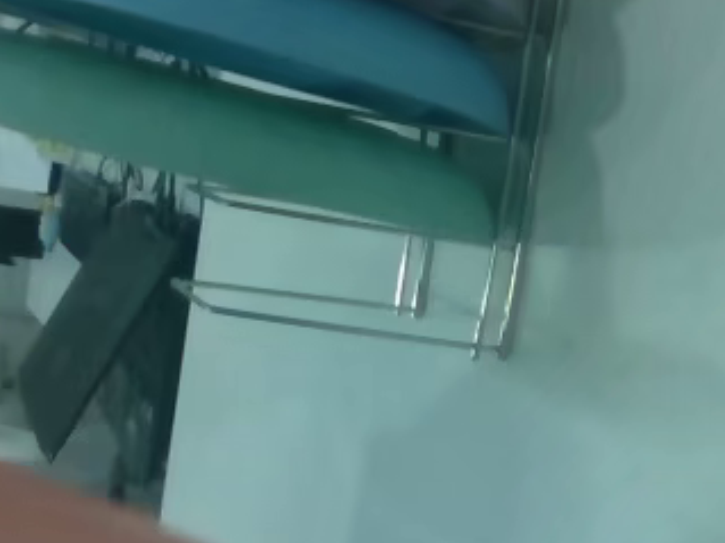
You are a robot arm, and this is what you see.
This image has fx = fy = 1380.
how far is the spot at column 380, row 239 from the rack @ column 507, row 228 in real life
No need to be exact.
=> 5 inches
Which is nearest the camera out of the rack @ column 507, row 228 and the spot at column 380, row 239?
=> the rack @ column 507, row 228
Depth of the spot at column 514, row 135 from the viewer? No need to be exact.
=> 18 inches
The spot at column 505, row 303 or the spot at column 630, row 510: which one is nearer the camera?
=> the spot at column 630, row 510
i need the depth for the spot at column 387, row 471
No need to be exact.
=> 22 inches
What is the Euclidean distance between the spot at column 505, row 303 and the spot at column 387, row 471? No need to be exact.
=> 5 inches
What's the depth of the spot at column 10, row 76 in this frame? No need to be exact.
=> 15 inches
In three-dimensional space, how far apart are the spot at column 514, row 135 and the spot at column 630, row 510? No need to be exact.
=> 6 inches
